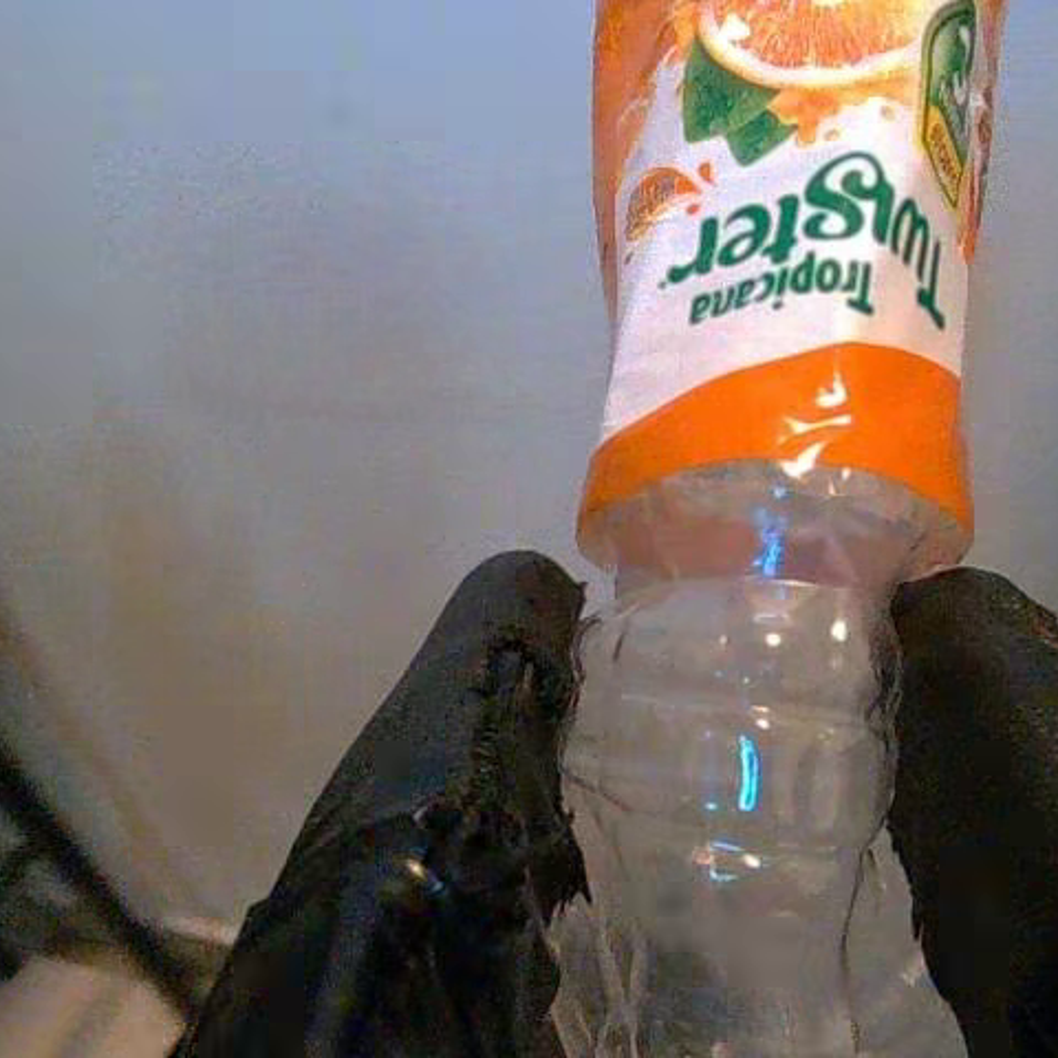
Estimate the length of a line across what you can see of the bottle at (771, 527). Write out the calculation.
True span ≈ 3.8 cm
Edge pixels: (580, 521), (967, 535)
Span in pixels = √((967 - 580)² + (535 - 521)²) = 387 px
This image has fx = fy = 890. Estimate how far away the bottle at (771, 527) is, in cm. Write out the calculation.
Distance = focal length · true span / span in pixels = 890 · 3.8 / 387 = 8.7 cm
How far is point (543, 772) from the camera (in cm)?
7.5
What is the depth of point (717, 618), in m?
0.080
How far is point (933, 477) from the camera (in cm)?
8.2
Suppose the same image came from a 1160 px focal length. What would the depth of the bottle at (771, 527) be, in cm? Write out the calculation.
Distance = focal length · true span / span in pixels = 1160 · 3.8 / 387 = 11.4 cm
